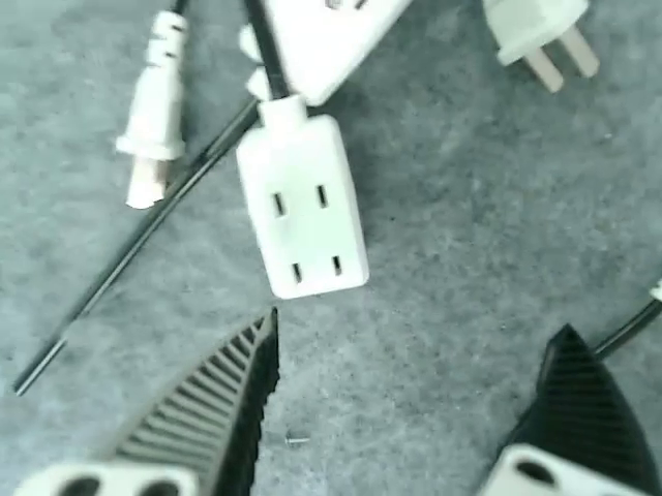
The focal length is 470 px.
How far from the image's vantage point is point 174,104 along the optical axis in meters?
0.139

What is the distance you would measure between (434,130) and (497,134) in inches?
0.78

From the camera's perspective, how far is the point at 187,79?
0.471 feet

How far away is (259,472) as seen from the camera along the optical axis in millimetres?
180

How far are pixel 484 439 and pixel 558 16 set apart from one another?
144 millimetres

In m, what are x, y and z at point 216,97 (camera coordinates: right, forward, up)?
(-0.036, 0.146, 0.047)

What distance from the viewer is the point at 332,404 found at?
0.173m

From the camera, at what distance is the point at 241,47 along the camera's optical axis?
5.53 inches

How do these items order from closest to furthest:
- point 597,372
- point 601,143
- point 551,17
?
point 597,372 → point 551,17 → point 601,143

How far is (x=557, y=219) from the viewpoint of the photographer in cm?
15.6

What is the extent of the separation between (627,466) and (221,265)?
123 millimetres

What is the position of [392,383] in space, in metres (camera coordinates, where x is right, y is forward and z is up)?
(0.023, 0.171, -0.049)

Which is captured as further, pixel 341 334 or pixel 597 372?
pixel 341 334

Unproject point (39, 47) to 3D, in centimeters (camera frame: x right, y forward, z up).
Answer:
(-8.8, 14.2, 6.2)

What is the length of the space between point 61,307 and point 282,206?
9.2 centimetres

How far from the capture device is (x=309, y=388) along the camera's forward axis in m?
0.172

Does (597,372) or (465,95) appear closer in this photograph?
(597,372)

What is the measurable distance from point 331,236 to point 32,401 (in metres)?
0.131

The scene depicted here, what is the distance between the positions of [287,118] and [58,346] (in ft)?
0.383

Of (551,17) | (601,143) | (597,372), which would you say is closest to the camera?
(597,372)

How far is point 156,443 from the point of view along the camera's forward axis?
8.1cm

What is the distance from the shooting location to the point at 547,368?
101mm

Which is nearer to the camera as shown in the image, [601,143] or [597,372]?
[597,372]
